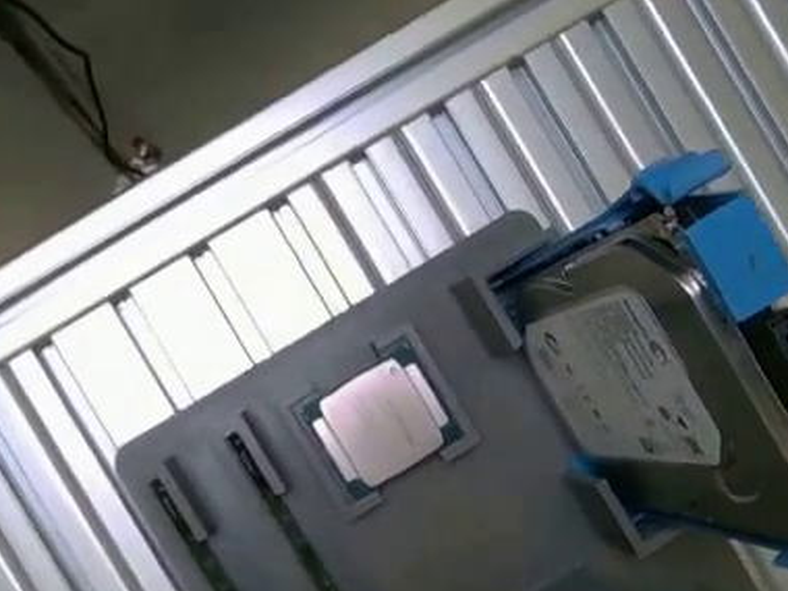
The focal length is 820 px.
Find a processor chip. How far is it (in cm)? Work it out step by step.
Pixel: (378, 419)
Edges: (330, 454), (432, 393)
Apparent size = √((432 − 330)² + (454 − 393)²) = 119 px
Physical size ≈ 4.8 cm
Depth = focal length × physical size ÷ apparent size = 820 × 4.8 ÷ 119 = 33.1 cm
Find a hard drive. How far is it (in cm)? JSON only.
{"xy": [664, 386], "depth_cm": 23.9}
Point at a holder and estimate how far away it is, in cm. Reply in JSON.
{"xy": [498, 563], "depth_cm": 34.4}
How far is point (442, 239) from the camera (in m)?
0.352
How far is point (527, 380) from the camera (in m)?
0.344
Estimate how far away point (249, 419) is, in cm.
34.4
